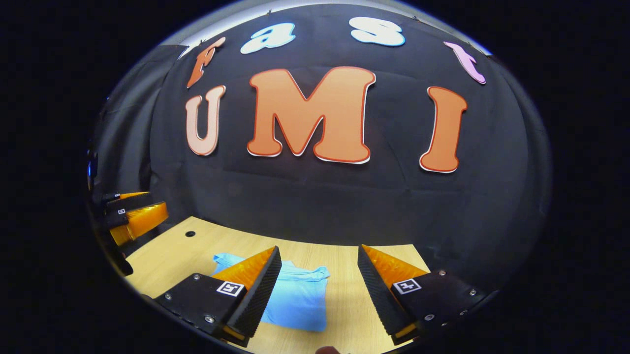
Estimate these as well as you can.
Q1. What's the depth to the shirt @ (x=297, y=300)? [inches] Reply in plain English.
A1. The depth is 11.1 inches.

Q2. What's the depth to pixel (x=393, y=234)? [inches] Reply in plain English.
A2. The depth is 19.1 inches.

Q3. What's the depth to pixel (x=370, y=130)? [inches] Reply in plain English.
A3. The depth is 14.1 inches.

Q4. What's the depth to pixel (x=388, y=225)? [inches] Reply in plain English.
A4. The depth is 18.5 inches.

